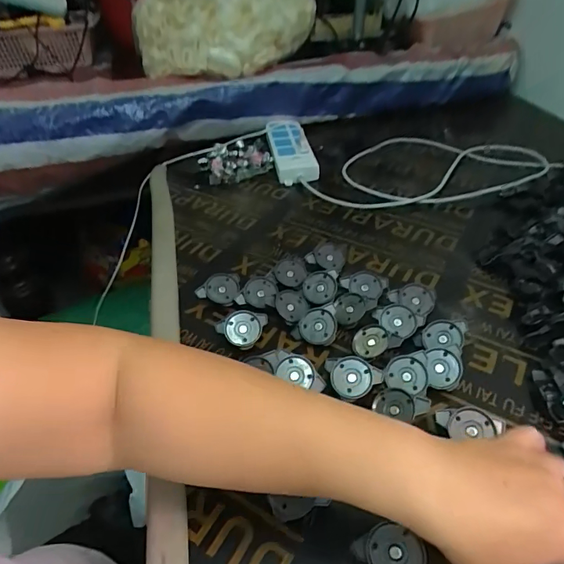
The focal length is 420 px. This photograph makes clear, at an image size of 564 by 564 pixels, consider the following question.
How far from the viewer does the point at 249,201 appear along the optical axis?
0.766 m

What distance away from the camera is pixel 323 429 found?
0.861 feet

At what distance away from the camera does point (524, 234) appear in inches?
24.67

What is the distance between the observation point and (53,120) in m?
0.773

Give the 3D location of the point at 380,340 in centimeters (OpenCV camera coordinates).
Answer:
(11.1, 6.6, 47.2)

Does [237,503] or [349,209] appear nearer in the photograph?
[237,503]

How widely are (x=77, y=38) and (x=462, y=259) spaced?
3.248 feet

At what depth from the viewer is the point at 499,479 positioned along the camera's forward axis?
10.12 inches

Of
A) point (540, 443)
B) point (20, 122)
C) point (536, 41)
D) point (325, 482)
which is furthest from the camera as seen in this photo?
point (536, 41)

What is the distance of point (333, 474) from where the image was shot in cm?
25.6

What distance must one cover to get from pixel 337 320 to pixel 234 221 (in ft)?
0.936

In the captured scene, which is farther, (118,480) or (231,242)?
(118,480)

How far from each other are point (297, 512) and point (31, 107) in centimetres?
82.1

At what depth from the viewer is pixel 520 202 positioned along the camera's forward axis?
687mm

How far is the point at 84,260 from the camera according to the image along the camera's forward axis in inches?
51.86

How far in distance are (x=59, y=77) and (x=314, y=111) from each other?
617 mm

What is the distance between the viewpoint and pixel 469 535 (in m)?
0.242

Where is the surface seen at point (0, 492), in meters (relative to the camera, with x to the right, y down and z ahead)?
(-0.339, 0.253, 0.505)

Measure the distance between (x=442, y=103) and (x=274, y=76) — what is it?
0.424m

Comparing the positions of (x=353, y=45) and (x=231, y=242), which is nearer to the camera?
(x=231, y=242)

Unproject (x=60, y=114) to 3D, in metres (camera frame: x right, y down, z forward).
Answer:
(-0.409, -0.309, 0.775)

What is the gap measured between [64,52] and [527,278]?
1.121 metres

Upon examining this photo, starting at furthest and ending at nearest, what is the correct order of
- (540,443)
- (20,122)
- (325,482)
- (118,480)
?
(118,480)
(20,122)
(540,443)
(325,482)
